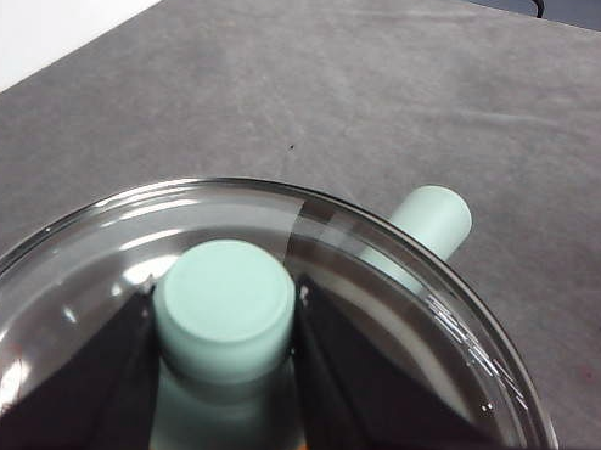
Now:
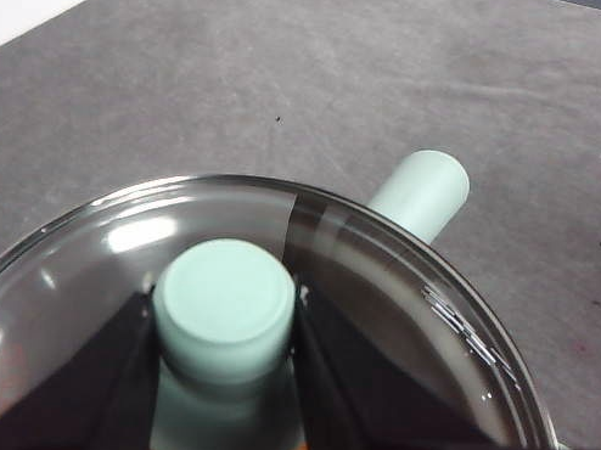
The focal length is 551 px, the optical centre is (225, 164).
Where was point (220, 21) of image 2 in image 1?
[236, 50]
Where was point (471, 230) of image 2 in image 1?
[480, 257]
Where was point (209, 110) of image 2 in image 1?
[226, 138]
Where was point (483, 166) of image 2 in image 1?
[492, 193]
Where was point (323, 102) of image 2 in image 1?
[335, 130]
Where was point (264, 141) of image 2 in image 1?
[278, 169]
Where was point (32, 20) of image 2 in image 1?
[57, 52]
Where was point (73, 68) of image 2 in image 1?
[96, 98]
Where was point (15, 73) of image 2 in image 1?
[41, 104]
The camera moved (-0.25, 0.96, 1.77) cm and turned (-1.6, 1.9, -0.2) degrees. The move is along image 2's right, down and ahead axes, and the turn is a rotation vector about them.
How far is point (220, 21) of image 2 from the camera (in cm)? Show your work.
Same point in image 1: (236, 50)
Lens distortion: small
Corrected for the turn = (236, 50) rotated by (1.6, -1.9, 0.2) degrees = (218, 34)
Parallax in y = 34 - 21 = 13 px
Pixels from centre = 34 - 164 = -130 px
Depth = (focal length * move down - pixels from centre * move ahead) / parallax = (551 * 0.96 - (-130) * 1.77) / 13 = (528.96 - (-230.1)) / 13 = 759.06 / 13 = 58.4 cm
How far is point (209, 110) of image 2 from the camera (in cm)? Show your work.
Same point in image 1: (226, 138)
Lens distortion: small
Corrected for the turn = (226, 138) rotated by (1.6, -1.9, 0.2) degrees = (208, 123)
Parallax in y = 123 - 110 = 13 px
Pixels from centre = 123 - 164 = -41 px
Depth = (focal length * move down - pixels from centre * move ahead) / parallax = (551 * 0.96 - (-41) * 1.77) / 13 = (528.96 - (-72.57)) / 13 = 601.53 / 13 = 46.3 cm
